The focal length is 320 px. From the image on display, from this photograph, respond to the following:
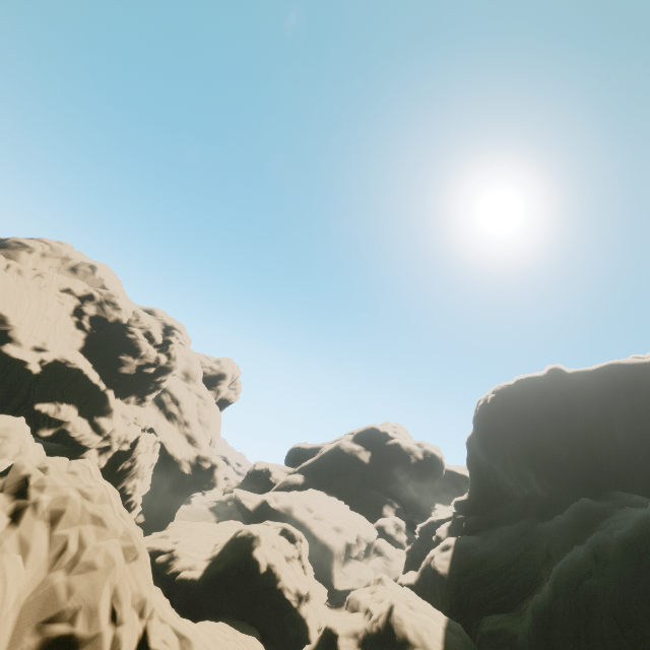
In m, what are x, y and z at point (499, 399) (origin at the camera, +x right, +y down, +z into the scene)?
(28.19, 12.08, 52.59)

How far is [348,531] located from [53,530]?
7842cm

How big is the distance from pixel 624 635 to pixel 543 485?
25.2m

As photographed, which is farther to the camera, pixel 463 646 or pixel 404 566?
pixel 404 566

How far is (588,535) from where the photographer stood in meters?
31.7

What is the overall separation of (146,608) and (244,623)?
35.3m

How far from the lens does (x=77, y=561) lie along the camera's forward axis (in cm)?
1186

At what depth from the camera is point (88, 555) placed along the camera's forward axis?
39.8 ft

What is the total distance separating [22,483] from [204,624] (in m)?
10.5

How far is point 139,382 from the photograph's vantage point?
185 ft

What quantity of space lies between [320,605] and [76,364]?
1904 inches

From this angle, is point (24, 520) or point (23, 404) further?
point (23, 404)

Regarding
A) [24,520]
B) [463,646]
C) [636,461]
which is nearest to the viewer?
[24,520]

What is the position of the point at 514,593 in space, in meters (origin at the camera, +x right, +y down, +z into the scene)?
(20.71, 29.37, 35.53)

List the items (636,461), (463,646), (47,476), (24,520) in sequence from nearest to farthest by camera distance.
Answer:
(24,520) → (47,476) → (463,646) → (636,461)

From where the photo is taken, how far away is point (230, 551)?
4116 centimetres

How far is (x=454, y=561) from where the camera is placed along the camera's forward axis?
42.6 m

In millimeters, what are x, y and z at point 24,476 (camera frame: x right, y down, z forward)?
(-12647, 6398, 13695)

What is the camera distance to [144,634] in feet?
39.0

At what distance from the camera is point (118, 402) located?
2064 inches

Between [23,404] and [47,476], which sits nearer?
[47,476]

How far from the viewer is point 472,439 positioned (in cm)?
6050

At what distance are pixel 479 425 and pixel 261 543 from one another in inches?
1488
